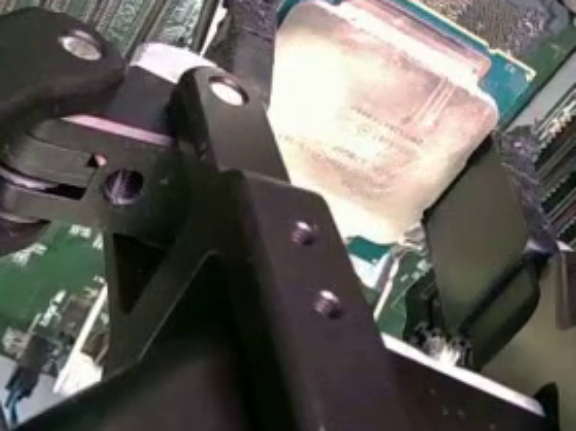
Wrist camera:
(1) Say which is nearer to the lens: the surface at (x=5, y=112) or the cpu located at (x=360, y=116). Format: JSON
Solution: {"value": "surface at (x=5, y=112)"}
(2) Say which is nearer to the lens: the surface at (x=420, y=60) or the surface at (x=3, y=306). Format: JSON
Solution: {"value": "surface at (x=420, y=60)"}
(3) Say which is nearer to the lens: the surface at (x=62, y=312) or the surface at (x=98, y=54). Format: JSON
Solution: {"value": "surface at (x=98, y=54)"}
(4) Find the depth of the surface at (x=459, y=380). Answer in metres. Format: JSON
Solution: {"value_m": 0.090}
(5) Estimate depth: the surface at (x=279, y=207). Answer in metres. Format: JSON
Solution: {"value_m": 0.086}
